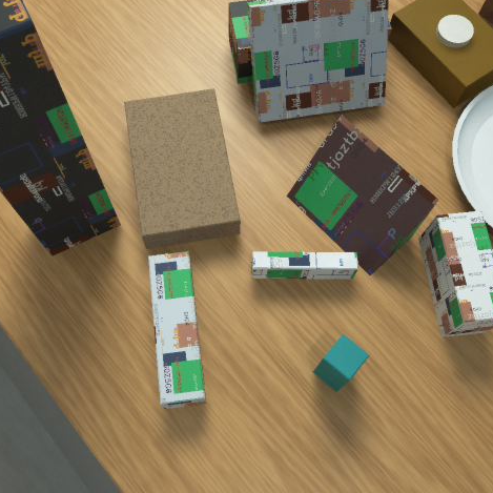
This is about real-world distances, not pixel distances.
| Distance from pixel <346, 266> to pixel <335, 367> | 9 centimeters |
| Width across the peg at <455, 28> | 3 centimeters |
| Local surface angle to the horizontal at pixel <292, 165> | 0° |
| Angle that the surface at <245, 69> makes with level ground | 90° |
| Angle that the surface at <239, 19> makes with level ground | 1° |
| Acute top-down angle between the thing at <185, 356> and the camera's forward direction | 11° |
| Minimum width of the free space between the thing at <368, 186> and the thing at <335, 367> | 7 centimeters |
